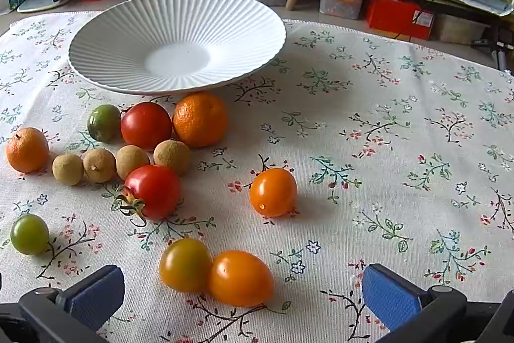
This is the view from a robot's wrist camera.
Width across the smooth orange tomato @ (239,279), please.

3.5 centimeters

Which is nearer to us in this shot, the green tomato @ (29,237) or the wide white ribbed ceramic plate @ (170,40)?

the green tomato

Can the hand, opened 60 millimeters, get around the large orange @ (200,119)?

yep

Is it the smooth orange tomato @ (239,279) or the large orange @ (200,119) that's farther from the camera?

the large orange

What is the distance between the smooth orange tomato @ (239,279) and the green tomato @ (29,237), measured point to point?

13.6 centimeters

